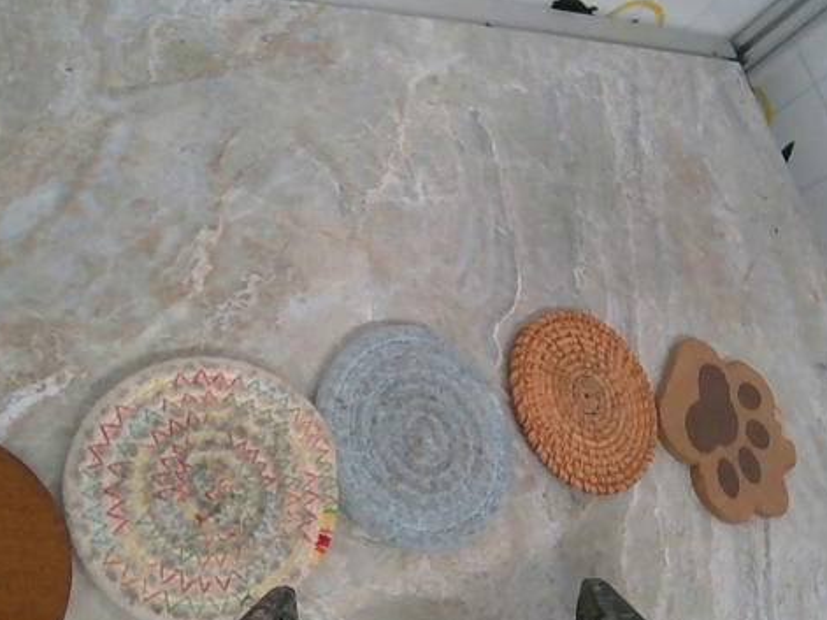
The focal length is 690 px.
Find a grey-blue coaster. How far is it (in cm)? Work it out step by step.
Pixel: (413, 432)
Edges: (390, 323), (444, 543)
Apparent span = sqrt((444 - 390)^2 + (543 - 323)^2) = 227 px
Real span ≈ 10.8 cm
Depth = focal length * real span / apparent span = 690 * 10.8 / 227 = 32.8 cm
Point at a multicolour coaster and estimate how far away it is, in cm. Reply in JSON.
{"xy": [199, 490], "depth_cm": 26.6}
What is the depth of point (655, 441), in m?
0.404
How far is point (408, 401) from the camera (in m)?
0.327
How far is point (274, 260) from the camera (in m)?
0.322
